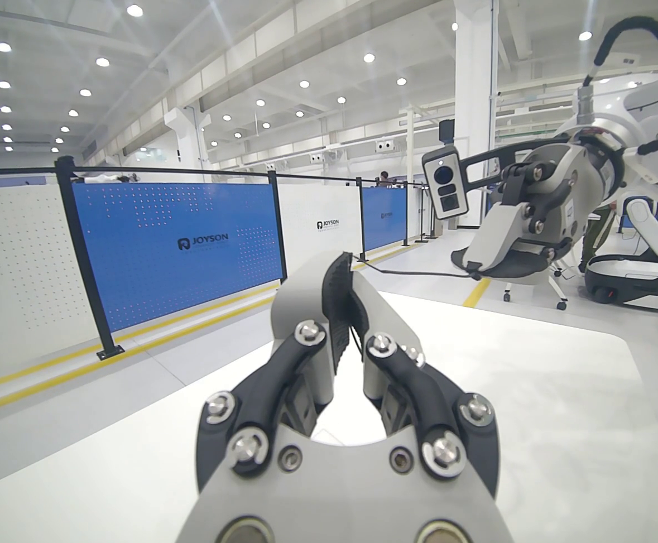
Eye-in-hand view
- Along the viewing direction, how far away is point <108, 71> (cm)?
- 396.8 cm.
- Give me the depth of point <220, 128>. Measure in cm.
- About 564.5 cm.
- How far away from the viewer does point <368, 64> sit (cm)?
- It's 443.5 cm away.
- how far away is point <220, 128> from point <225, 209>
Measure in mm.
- About 4528 mm.
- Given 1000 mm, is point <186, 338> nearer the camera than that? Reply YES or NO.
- NO
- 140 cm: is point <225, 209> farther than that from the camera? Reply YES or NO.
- YES
